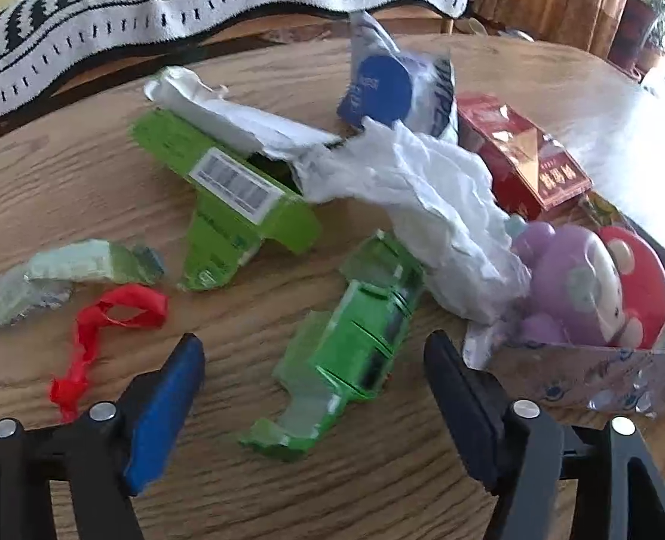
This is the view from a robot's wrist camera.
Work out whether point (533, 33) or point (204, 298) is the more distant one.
point (533, 33)

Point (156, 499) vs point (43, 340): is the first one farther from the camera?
no

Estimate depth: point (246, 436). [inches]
about 4.3 in

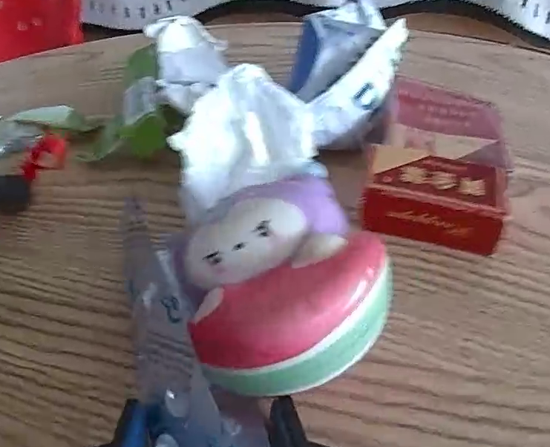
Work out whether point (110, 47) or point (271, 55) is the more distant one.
point (110, 47)

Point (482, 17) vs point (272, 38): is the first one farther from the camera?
yes

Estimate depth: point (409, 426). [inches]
about 4.7 in

